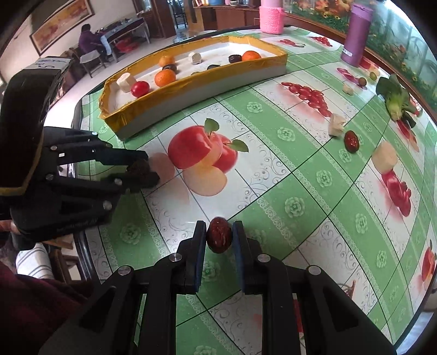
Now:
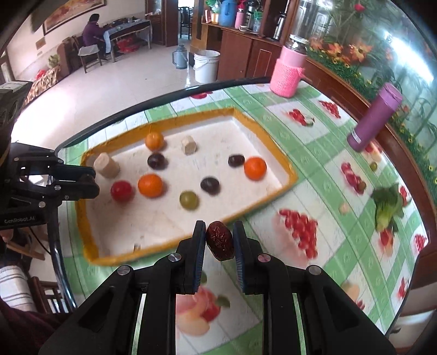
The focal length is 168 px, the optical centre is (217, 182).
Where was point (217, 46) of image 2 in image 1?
[214, 26]
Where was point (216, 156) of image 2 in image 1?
[219, 61]
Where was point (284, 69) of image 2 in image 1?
[266, 11]
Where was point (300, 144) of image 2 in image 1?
[292, 54]
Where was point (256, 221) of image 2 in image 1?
[261, 88]
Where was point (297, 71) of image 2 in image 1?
[278, 10]
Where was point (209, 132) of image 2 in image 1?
[211, 53]
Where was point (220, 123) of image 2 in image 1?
[220, 48]
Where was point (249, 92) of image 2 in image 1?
[242, 33]
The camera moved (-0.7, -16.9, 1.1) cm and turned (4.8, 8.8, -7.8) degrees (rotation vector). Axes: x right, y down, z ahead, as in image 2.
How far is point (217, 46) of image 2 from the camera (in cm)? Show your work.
In image 1: (214, 26)
Lens distortion: too large to triangulate
Depth ≈ 158.5 cm
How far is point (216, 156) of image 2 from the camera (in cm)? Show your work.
In image 1: (219, 61)
Lens distortion: too large to triangulate
Depth ≈ 27.3 cm
